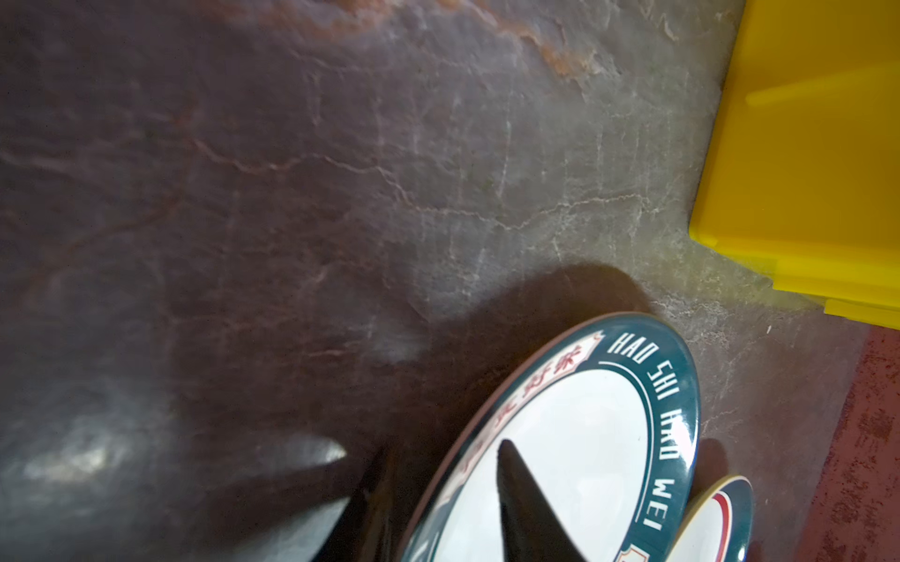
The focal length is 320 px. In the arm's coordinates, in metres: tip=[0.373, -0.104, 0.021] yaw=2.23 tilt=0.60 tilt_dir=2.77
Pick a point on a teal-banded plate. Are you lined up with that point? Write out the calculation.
Teal-banded plate: at (595, 410)
Going straight down, the gripper lands at: (431, 437)
Offset right in the image ≈ 0.069 m
Offset up in the image ≈ -0.007 m (as if seen from straight overhead; perspective puts the point's pixel above the landing spot)
Image right, in the arm's axes = (cos(yaw), sin(yaw)) = (cos(2.23), sin(2.23)) = (-0.612, 0.790)
Image up, in the arm's axes = (-sin(yaw), cos(yaw)) = (-0.790, -0.612)
Move = offset right × image right + offset up × image up = 0.069 × (-0.612, 0.790) + (-0.007) × (-0.790, -0.612) = (-0.037, 0.059) m
New position = tip + move = (0.373, -0.104) + (-0.037, 0.059) = (0.336, -0.045) m
Length of the move = √((-0.037)² + 0.059²) = 0.070 m
Lined up (within 0.02 m)? 0.070 ≥ 0.02, so no
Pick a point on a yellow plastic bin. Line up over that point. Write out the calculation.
Yellow plastic bin: at (798, 197)
Going straight down, the gripper lands at: (431, 437)
Offset right in the image ≈ 0.149 m
Offset up in the image ≈ 0.074 m
Image right, in the arm's axes = (cos(yaw), sin(yaw)) = (cos(2.23), sin(2.23)) = (-0.612, 0.790)
Image up, in the arm's axes = (-sin(yaw), cos(yaw)) = (-0.790, -0.612)
Move = offset right × image right + offset up × image up = 0.149 × (-0.612, 0.790) + 0.074 × (-0.790, -0.612) = (-0.150, 0.072) m
New position = tip + move = (0.373, -0.104) + (-0.150, 0.072) = (0.223, -0.032) m
Length of the move = √((-0.150)² + 0.072²) = 0.166 m
Already lined up (within 0.02 m)? 0.166 ≥ 0.02, so no
